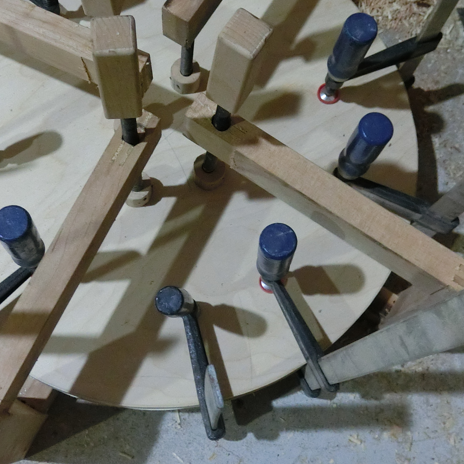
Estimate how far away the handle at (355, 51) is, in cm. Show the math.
Opposite edges: (368, 14), (335, 80)
Physical span ≈ 7.9 cm
Span in pixels = √((368 − 335)² + (80 − 14)²) = 74 px
Focal length ≈ 780 px
Depth = focal length × physical span ÷ span in pixels = 780 × 7.9 ÷ 74 = 83.3 cm
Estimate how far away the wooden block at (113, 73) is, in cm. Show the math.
Opposite edges: (111, 16), (123, 118)
Physical span ≈ 7.6 cm
Span in pixels = √((123 − 111)² + (118 − 16)²) = 103 px
Depth = focal length × physical span ÷ span in pixels = 780 × 7.6 ÷ 103 = 57.6 cm
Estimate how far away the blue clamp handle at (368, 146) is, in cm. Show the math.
Opposite edges: (384, 115), (342, 178)
Physical span ≈ 7.9 cm
Span in pixels = √((384 − 342)² + (178 − 115)²) = 76 px
Depth = focal length × physical span ÷ span in pixels = 780 × 7.9 ÷ 76 = 81.1 cm
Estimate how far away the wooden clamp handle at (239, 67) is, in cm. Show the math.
Opposite edges: (251, 13), (219, 105)
Physical span ≈ 7.6 cm
Span in pixels = √((251 − 219)² + (105 − 13)²) = 97 px
Depth = focal length × physical span ÷ span in pixels = 780 × 7.6 ÷ 97 = 61.1 cm
